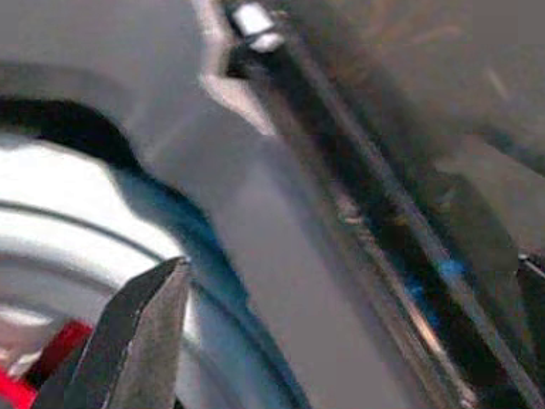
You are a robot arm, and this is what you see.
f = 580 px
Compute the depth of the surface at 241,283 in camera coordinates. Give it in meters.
around 0.307 m

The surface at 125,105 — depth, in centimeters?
around 30.7 cm

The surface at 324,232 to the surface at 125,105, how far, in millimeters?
around 128 mm

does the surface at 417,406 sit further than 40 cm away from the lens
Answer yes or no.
no

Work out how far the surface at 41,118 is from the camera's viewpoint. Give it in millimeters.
around 311 mm

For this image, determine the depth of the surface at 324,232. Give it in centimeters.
around 26.7 cm

